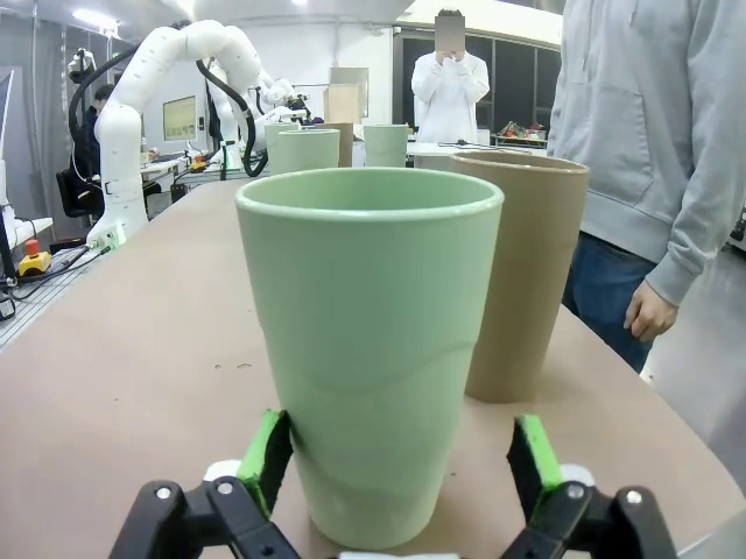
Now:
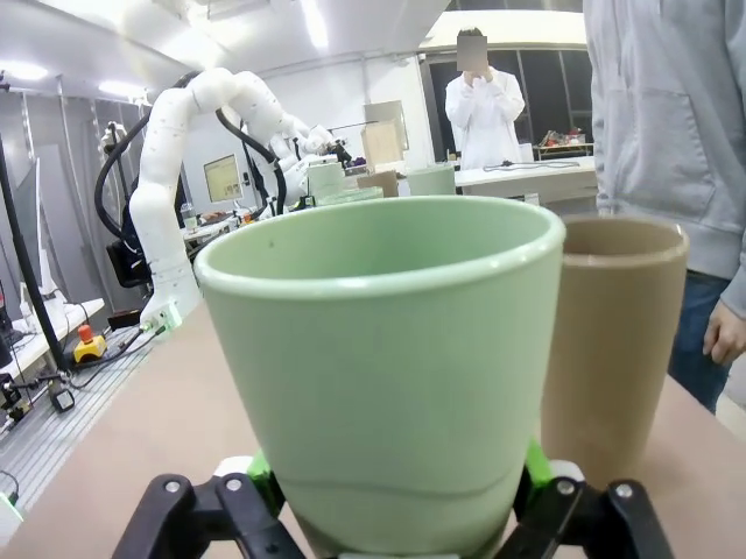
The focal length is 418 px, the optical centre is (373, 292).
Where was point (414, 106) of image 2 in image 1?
[380, 75]
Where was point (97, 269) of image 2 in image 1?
[43, 197]
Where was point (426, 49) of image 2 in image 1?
[402, 23]
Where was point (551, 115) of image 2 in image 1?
[515, 107]
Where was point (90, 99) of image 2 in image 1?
[62, 25]
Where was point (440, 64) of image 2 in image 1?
[413, 40]
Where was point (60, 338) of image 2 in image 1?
[10, 247]
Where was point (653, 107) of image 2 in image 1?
[607, 100]
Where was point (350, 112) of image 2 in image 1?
[315, 72]
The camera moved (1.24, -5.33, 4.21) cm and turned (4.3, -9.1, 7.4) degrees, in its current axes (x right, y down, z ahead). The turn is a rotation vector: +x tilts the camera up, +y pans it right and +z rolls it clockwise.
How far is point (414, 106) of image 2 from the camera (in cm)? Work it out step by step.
In image 1: (380, 75)
Lens distortion: too large to triangulate
Depth ≈ 552.6 cm
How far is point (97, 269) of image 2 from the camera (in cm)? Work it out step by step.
In image 1: (43, 197)
Lens distortion: too large to triangulate
Depth ≈ 405.3 cm
